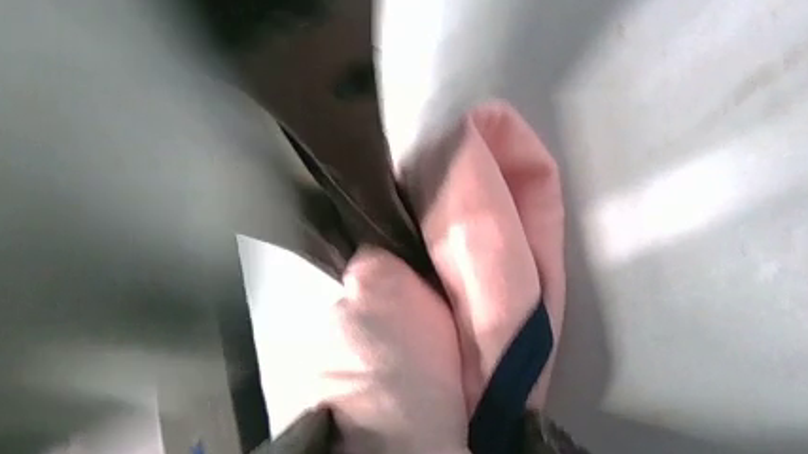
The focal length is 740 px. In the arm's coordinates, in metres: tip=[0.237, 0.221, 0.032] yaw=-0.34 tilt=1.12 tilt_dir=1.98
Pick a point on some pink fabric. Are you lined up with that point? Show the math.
Pink fabric: pixel (409, 354)
Going straight down, the gripper lands at: (422, 414)
Offset right in the picture ≈ 0.003 m
Offset up in the picture ≈ 0.013 m
Picture right, in the arm's axes = (cos(yaw), sin(yaw)) = (cos(-0.34), sin(-0.34)) = (0.943, -0.333)
Picture up, in the arm's axes = (-sin(yaw), cos(yaw)) = (0.333, 0.943)
Move = offset right × picture right + offset up × picture up = 0.003 × (0.943, -0.333) + 0.013 × (0.333, 0.943) = (0.007, 0.011) m
New position = tip + move = (0.237, 0.221) + (0.007, 0.011) = (0.244, 0.232) m
Length of the move = √(0.007² + 0.011²) = 0.013 m
Lined up (within 0.02 m)? 0.013 < 0.02, so yes
